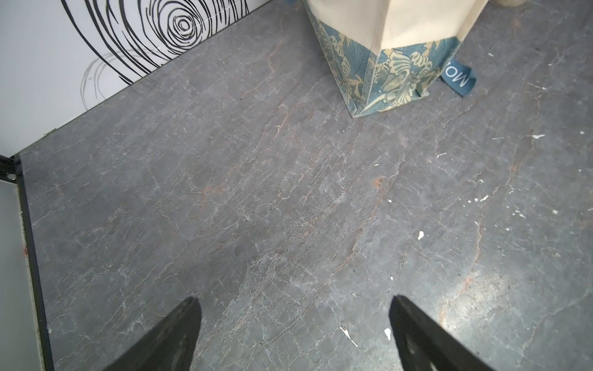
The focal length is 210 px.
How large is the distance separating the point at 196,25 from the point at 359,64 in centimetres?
38.1

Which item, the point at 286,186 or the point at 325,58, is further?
the point at 325,58

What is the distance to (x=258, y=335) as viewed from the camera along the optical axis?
0.818ft

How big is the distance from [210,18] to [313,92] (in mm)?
303

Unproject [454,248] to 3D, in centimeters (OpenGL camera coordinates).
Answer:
(19.9, -7.0, -25.7)

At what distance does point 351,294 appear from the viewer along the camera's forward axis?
9.97 inches

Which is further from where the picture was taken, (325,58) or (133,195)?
(325,58)

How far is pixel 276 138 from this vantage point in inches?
13.29

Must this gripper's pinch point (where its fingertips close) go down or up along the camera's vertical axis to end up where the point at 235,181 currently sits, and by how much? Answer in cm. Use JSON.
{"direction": "up", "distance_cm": 5.9}

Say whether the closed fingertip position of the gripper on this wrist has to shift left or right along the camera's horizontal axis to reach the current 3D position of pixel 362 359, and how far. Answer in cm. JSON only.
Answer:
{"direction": "right", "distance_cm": 7.5}

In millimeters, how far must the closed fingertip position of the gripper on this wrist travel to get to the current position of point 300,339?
189

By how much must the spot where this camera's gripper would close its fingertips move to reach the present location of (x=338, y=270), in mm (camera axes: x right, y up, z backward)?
(55, -48, -168)

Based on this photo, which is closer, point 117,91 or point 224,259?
point 224,259

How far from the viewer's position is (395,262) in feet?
0.851

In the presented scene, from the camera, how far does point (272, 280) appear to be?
26.8 centimetres

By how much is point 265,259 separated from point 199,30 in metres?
0.479

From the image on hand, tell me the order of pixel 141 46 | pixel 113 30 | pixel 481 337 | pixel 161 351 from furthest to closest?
pixel 141 46, pixel 113 30, pixel 481 337, pixel 161 351

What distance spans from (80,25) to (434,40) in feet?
1.813

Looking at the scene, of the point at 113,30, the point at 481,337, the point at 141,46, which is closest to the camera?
the point at 481,337

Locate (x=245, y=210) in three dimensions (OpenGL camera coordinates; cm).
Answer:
(-7.2, -3.1, -30.3)

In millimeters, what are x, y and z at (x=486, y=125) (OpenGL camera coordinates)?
(284, 87, -306)

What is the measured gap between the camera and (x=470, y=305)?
237mm

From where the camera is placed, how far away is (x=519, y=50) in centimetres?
34.3

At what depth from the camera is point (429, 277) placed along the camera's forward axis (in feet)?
0.820

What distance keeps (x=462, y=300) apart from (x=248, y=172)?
1.027 feet

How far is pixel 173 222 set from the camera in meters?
0.309

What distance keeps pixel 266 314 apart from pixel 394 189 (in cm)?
22.9
